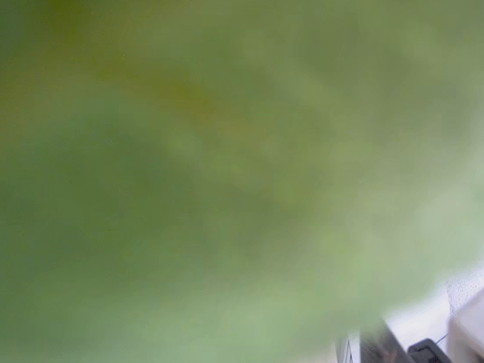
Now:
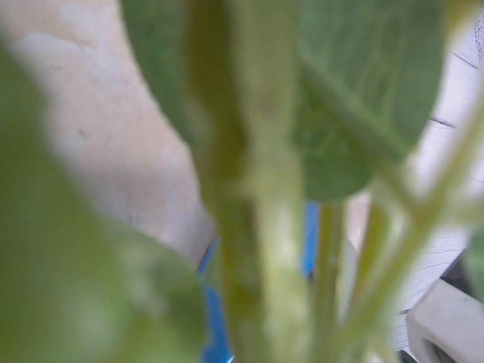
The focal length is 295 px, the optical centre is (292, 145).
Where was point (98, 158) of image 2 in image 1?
out of view
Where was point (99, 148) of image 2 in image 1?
out of view
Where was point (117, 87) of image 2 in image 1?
out of view
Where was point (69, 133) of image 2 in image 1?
out of view
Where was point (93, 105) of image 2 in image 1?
out of view
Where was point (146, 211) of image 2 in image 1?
out of view
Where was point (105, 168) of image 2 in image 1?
out of view
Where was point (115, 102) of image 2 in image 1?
out of view
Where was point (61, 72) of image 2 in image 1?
out of view
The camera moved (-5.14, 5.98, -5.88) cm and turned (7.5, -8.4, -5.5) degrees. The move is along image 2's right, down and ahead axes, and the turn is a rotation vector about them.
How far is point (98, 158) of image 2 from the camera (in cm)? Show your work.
In image 1: out of view, so can't triangulate
Estimated depth ~ 9.1 cm
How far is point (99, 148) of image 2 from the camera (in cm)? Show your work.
In image 1: out of view, so can't triangulate
Estimated depth ~ 9.1 cm
